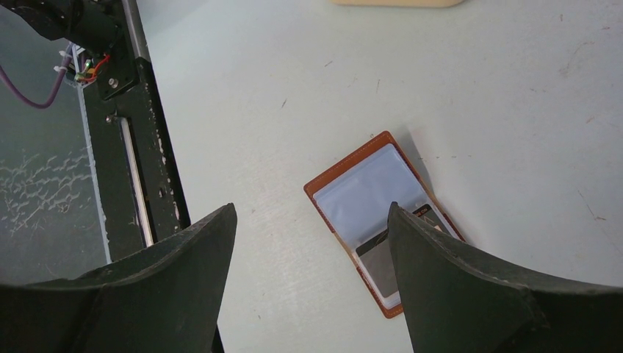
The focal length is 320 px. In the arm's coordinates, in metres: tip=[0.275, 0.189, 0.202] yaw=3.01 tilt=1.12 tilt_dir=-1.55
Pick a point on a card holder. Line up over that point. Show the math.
Card holder: pixel (372, 179)
Spot straight below the gripper: (366, 227)
Offset right in the picture ≈ 0.009 m
Offset up in the picture ≈ 0.047 m
Picture right, in the arm's axes = (cos(yaw), sin(yaw)) = (cos(3.01), sin(3.01)) = (-0.991, 0.131)
Picture up, in the arm's axes = (-sin(yaw), cos(yaw)) = (-0.131, -0.991)
Move = offset right × picture right + offset up × picture up = 0.009 × (-0.991, 0.131) + 0.047 × (-0.131, -0.991) = (-0.015, -0.045) m
New position = tip + move = (0.275, 0.189) + (-0.015, -0.045) = (0.260, 0.144) m
Distance to move = √((-0.015)² + (-0.045)²) = 0.047 m
Lined up before moving (within 0.02 m)? 0.047 ≥ 0.02, so no
